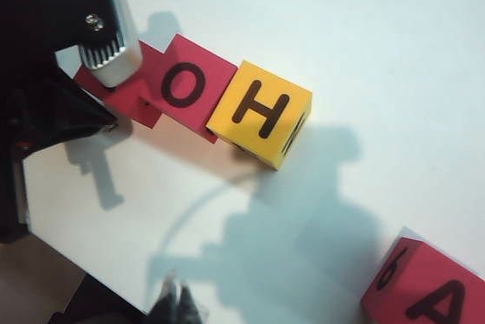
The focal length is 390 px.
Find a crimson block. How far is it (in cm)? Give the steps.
Position in the image: (188, 83)
Opposite edges: (175, 119), (213, 53)
Apparent span = sqrt((213 - 175)^2 + (119 - 53)^2) = 76 px
Actual span: about 4.9 cm
Depth = focal length * actual span / apparent span = 390 * 4.9 / 76 = 25.1 cm
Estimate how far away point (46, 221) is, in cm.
32.0
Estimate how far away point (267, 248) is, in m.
0.279
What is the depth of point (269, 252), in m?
0.278
